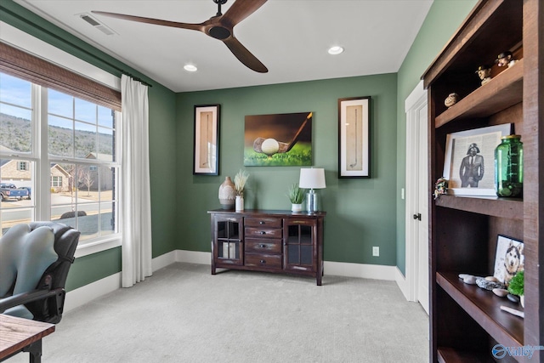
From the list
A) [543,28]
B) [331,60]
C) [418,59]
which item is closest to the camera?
[543,28]

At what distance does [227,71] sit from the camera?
11.3 feet

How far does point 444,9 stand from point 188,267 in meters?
4.09

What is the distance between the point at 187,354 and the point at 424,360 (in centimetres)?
169

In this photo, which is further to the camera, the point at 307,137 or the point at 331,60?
the point at 307,137

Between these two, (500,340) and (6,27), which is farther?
(6,27)

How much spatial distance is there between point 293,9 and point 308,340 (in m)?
2.69

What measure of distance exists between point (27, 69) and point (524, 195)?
3228 millimetres

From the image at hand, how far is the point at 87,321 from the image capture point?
2377mm

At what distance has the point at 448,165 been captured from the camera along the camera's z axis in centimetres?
129

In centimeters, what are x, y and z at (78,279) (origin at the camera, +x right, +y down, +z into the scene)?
(-198, 100, 271)

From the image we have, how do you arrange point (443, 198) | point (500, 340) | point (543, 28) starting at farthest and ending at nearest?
point (443, 198) → point (500, 340) → point (543, 28)

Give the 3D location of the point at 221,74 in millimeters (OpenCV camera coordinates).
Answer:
(-676, -1432, 3543)

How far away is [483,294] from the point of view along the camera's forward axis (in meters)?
1.05

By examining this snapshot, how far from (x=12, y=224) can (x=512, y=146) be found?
10.9ft

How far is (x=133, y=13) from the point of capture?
7.42 ft

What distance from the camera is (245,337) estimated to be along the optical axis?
215 cm

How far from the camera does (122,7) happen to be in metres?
2.18

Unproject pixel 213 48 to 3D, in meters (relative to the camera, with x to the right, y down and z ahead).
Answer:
(-0.63, -1.42, 2.85)

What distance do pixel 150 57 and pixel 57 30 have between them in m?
0.85

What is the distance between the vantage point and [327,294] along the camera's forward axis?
2988mm

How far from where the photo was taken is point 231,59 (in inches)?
122

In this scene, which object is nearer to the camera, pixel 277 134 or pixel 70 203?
pixel 70 203
